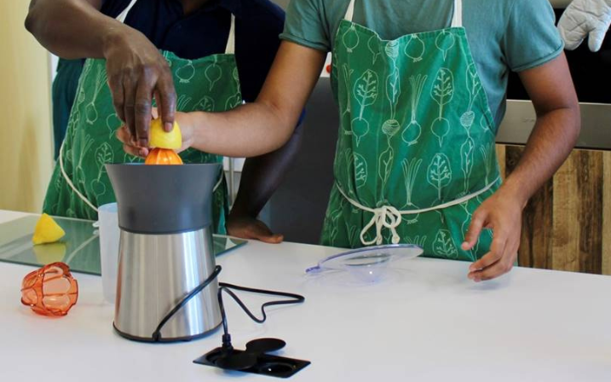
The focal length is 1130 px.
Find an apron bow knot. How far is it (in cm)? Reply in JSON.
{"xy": [383, 222], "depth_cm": 203.4}
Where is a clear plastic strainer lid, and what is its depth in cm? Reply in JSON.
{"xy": [367, 260], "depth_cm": 180.2}
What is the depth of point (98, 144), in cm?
222.6
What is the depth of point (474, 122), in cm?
204.2
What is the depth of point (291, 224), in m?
2.548
